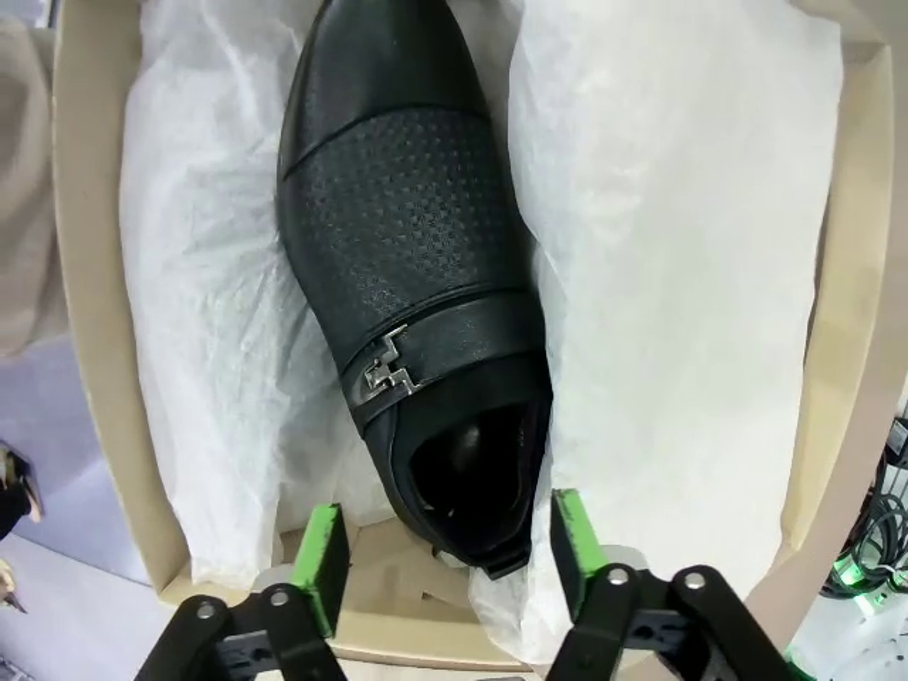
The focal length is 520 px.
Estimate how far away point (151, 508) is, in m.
0.238
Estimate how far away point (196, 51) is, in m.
0.190
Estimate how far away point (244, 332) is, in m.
0.224
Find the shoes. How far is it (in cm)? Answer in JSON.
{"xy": [413, 257], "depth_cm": 18.9}
